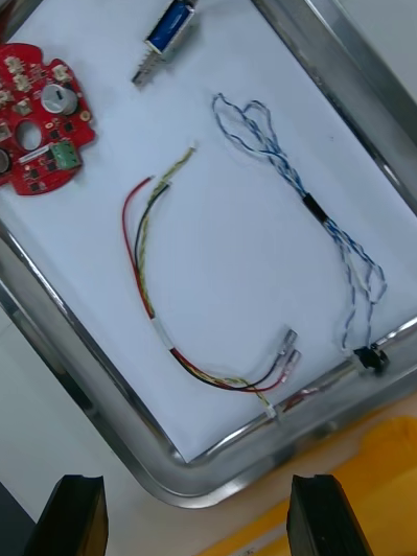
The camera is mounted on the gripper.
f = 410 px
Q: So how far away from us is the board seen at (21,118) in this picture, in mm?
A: It's about 262 millimetres away.
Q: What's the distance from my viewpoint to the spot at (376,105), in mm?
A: I'd say 212 millimetres.
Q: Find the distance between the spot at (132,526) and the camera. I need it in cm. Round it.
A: 31 centimetres from the camera.
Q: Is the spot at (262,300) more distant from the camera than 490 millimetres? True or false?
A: False.
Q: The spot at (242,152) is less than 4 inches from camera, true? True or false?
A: False.
